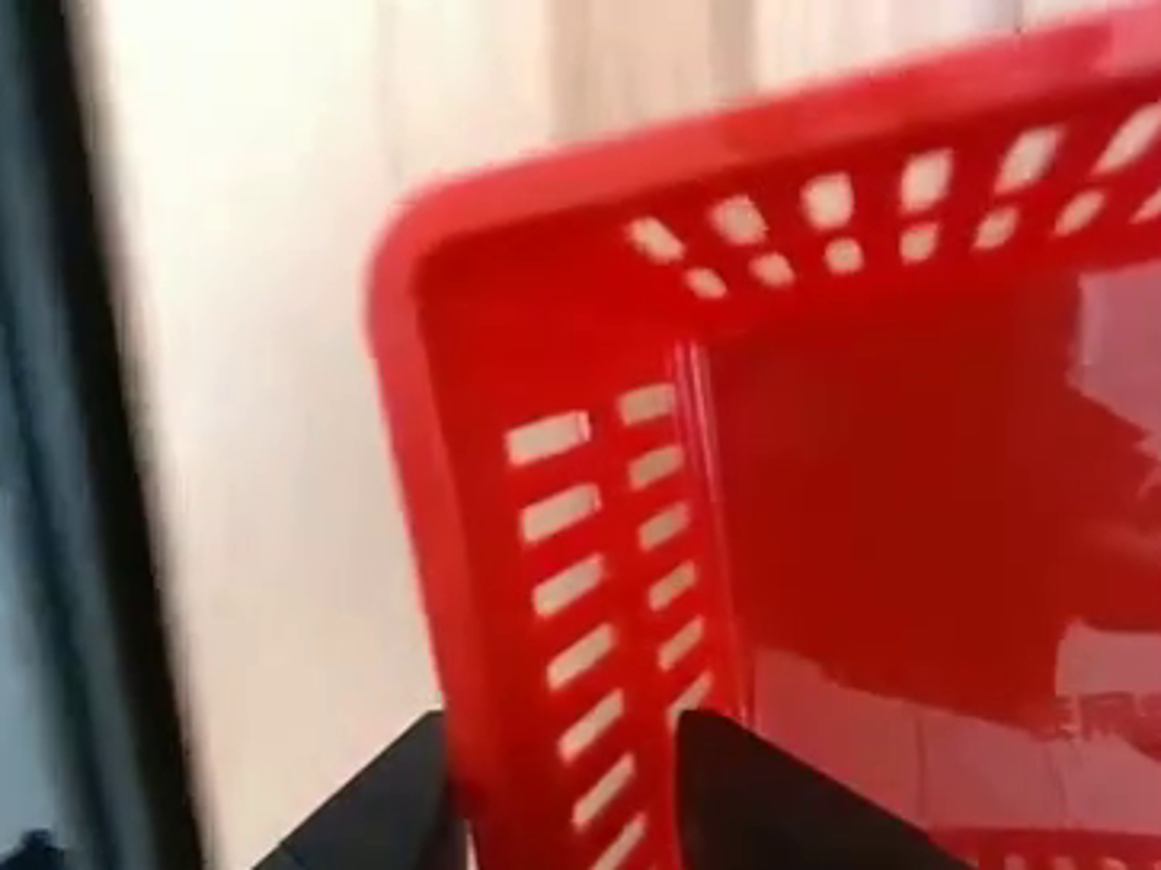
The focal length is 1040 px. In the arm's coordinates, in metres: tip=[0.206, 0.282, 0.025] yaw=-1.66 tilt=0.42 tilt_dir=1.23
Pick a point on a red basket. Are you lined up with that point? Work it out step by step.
Red basket: at (564, 686)
Where the gripper would land: (592, 757)
Error right in the image ≈ 0.000 m
Error up in the image ≈ 0.011 m
Image right, in the arm's axes = (cos(yaw), sin(yaw)) = (cos(-1.66), sin(-1.66)) = (-0.089, -0.996)
Image up, in the arm's axes = (-sin(yaw), cos(yaw)) = (0.996, -0.089)
Move = error right * image right + error up * image up = 0.000 * (-0.089, -0.996) + 0.011 * (0.996, -0.089) = (0.011, -0.001) m
Goal = tip + move = (0.206, 0.282) + (0.011, -0.001) = (0.217, 0.281) m
Distance to move = sqrt(0.011^2 + (-0.001)^2) = 0.011 m
Lined up (within 0.02 m)? 0.011 < 0.02, so yes
